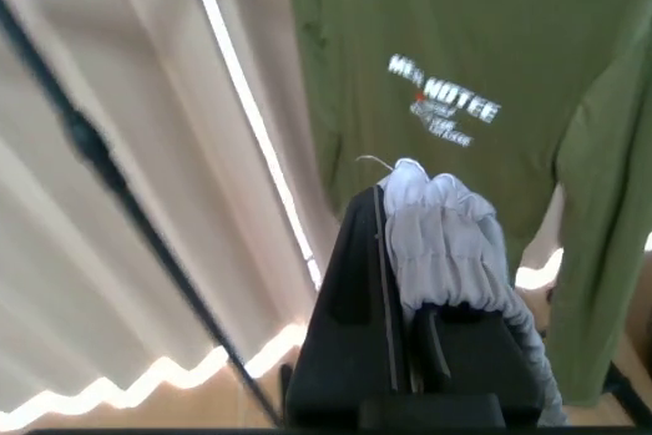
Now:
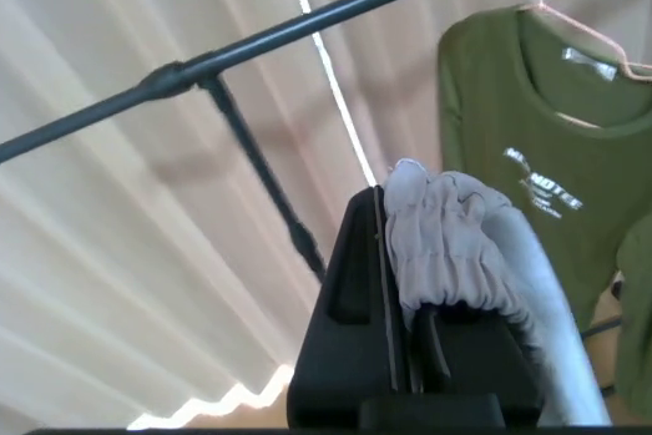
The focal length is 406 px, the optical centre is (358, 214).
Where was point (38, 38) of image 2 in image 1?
out of view
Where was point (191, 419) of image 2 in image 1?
[38, 417]
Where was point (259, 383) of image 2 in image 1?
[127, 378]
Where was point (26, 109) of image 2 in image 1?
out of view
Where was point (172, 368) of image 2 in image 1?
[0, 348]
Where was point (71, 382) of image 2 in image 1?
out of view
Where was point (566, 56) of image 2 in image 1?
out of view
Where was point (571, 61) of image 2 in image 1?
out of view
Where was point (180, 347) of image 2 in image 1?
[6, 319]
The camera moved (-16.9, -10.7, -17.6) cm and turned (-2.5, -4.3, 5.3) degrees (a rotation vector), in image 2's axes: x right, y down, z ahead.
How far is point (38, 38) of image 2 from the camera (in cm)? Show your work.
In image 1: out of view, so can't triangulate
Depth: about 53.8 cm
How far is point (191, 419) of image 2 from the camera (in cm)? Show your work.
In image 1: (38, 417)
Lens distortion: too large to triangulate
Depth: about 133.2 cm
